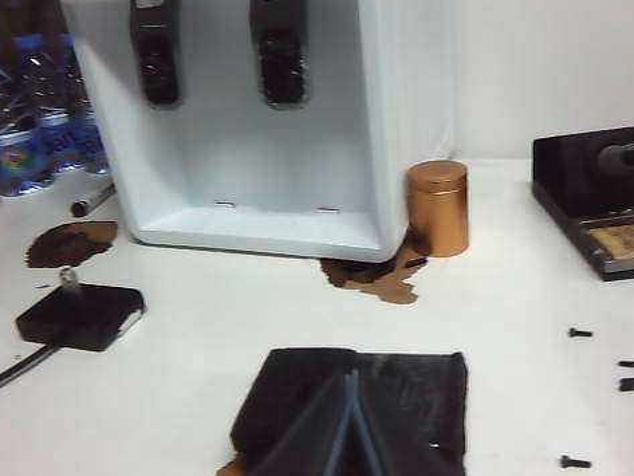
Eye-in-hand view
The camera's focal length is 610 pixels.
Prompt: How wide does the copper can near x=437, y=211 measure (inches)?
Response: The copper can near x=437, y=211 is roughly 2 in across.

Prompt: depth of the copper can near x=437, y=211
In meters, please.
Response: The camera is separated from the copper can near x=437, y=211 by 0.46 m.

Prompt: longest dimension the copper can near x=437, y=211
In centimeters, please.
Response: Along its longest axis, the copper can near x=437, y=211 measures 7 cm.

